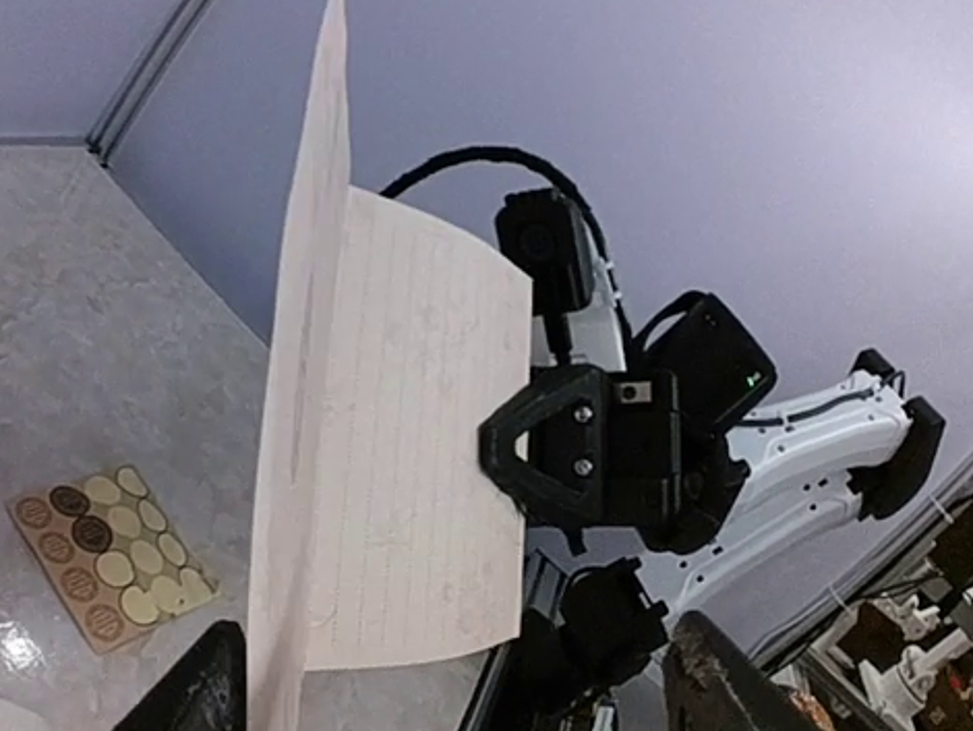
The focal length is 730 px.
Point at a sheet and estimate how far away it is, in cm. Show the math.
Pixel: (421, 543)
Edge pixels: (413, 662), (434, 217)
Apparent size = sqrt((434 - 413)**2 + (662 - 217)**2) = 445 px
Physical size ~ 14.0 cm
Depth = focal length * physical size / apparent size = 730 * 14.0 / 445 = 23.0 cm
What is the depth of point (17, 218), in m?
0.604
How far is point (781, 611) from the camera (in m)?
0.723
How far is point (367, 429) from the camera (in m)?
0.209
